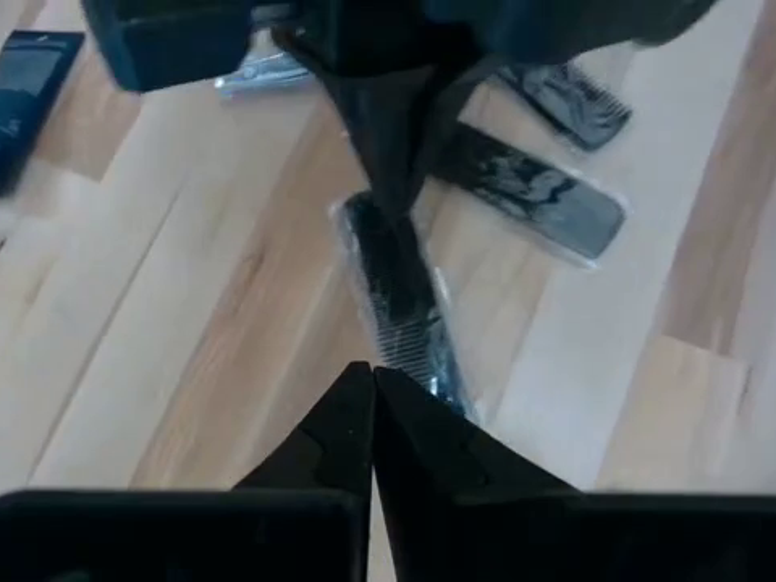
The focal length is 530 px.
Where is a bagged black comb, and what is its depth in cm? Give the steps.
Position in the image: (582, 110)
Opposite edges: (544, 119), (581, 71)
Size in the image = √((581 − 544)² + (119 − 71)²) = 61 px
True size ≈ 3.0 cm
Distance from the camera = focal length × true size ÷ size in the image = 530 × 3.0 ÷ 61 = 26.1 cm
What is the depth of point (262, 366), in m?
0.233
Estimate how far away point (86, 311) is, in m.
0.252
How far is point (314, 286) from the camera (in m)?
0.239
